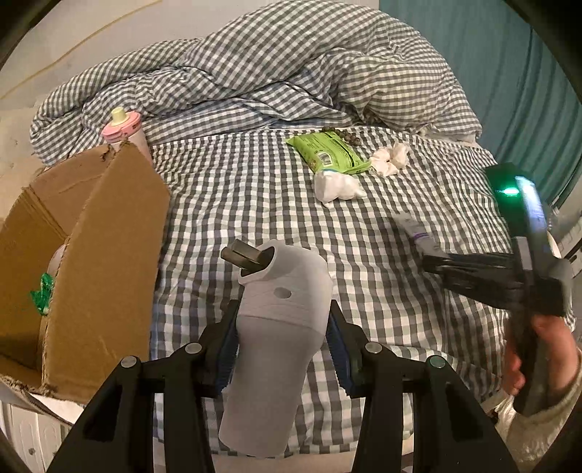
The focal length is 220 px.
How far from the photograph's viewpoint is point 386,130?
422 mm

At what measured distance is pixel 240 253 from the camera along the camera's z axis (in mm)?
102

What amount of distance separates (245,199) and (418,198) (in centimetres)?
28.5

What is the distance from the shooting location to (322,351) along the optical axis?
7.54 inches

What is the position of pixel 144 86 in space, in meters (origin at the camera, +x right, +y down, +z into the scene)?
(-0.313, -0.368, 0.333)

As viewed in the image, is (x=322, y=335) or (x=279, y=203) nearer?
(x=322, y=335)

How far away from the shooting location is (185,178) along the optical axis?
0.35m

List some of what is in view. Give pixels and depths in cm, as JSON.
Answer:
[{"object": "crumpled duvet", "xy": [291, 73], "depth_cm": 37.2}, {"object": "bed", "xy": [255, 189], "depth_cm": 33.4}]

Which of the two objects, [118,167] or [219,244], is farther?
[219,244]

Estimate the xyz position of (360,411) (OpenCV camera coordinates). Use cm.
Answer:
(7.0, 14.6, 15.3)

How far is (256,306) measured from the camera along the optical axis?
8.9 cm

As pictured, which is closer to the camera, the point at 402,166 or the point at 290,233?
the point at 290,233

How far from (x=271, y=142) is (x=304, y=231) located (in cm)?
24.1

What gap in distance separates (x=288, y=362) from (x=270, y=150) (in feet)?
1.29

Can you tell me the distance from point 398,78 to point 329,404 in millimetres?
567

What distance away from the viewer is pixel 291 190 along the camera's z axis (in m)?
0.33

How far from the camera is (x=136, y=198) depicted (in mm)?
205

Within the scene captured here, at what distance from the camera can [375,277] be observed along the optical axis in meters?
0.25
